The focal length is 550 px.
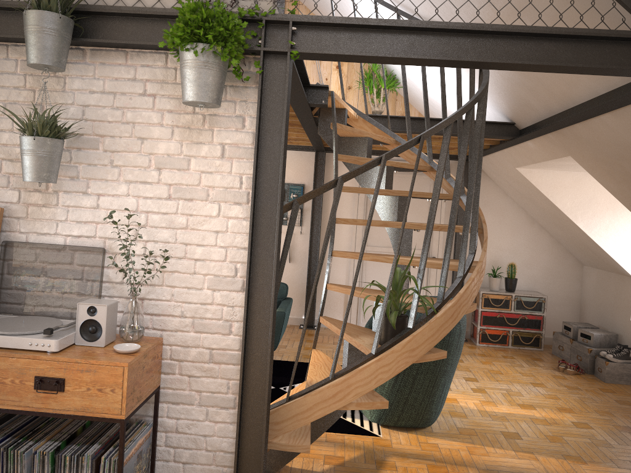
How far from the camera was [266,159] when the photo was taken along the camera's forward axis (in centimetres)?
259

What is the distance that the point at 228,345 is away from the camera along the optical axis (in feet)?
8.70

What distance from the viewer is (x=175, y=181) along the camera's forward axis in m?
2.65

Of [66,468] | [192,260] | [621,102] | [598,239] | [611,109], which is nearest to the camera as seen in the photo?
[66,468]

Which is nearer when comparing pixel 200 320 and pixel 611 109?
pixel 200 320

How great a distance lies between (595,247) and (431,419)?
3.21 m

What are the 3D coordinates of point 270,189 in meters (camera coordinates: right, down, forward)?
(-0.21, -0.11, 2.59)

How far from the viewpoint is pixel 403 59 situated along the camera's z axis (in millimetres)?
2520

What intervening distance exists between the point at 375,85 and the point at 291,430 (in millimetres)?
4737

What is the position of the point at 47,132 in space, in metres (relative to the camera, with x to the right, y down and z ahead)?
(-1.19, -0.36, 2.42)

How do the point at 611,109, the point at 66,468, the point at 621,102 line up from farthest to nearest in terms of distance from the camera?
the point at 611,109 > the point at 621,102 > the point at 66,468

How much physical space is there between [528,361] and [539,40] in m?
4.75

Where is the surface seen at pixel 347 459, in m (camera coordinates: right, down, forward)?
(0.21, 1.61, 3.57)

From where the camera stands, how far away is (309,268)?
287 inches

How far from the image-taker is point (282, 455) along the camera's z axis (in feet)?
10.7

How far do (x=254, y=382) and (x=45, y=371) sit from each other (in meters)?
0.91

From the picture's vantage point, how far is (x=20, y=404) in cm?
224

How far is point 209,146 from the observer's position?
104 inches

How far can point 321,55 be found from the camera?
254 centimetres

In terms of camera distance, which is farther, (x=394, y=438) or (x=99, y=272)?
(x=394, y=438)

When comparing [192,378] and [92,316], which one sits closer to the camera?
[92,316]

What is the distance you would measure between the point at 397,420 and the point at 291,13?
299 centimetres

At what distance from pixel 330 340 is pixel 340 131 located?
336 centimetres
